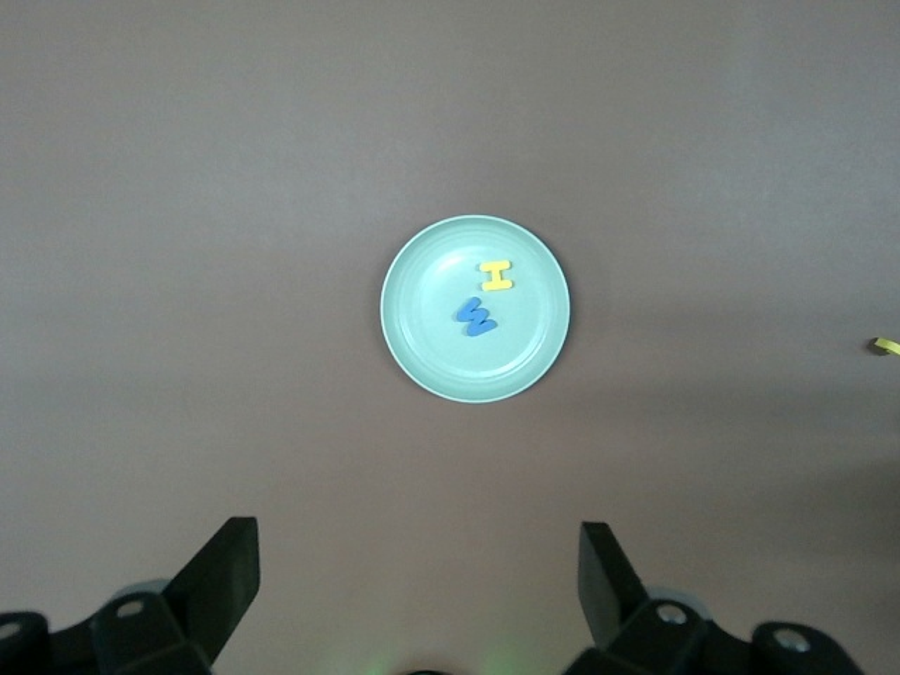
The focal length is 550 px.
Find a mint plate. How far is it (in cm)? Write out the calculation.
Pixel: (422, 353)
Endpoints: (380, 309), (570, 309)
Apparent size = 570 - 380 = 190 px
Real size: about 20.1 cm
Depth = focal length * real size / apparent size = 550 * 20.1 / 190 = 58.2 cm
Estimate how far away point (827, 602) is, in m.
0.629
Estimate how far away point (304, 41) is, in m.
0.563
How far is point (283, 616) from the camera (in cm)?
69.4
